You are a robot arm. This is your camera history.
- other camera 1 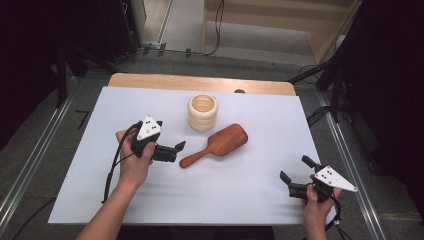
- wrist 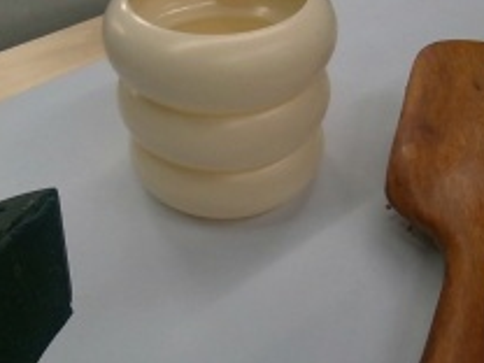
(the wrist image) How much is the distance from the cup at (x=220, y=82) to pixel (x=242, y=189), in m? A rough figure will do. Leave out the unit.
0.06
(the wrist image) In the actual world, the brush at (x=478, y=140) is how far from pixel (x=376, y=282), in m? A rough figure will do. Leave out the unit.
0.08
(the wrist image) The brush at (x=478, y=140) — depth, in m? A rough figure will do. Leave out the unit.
0.23
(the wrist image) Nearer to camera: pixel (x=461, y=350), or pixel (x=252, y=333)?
pixel (x=461, y=350)
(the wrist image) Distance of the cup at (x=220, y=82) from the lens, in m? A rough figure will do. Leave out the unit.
0.20
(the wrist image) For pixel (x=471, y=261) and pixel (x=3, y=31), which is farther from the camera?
pixel (x=3, y=31)
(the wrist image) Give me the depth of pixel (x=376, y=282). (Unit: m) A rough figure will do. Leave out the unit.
0.23
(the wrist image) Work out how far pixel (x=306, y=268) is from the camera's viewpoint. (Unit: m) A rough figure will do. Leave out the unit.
0.24
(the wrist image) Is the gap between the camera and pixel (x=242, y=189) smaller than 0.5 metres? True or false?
True.
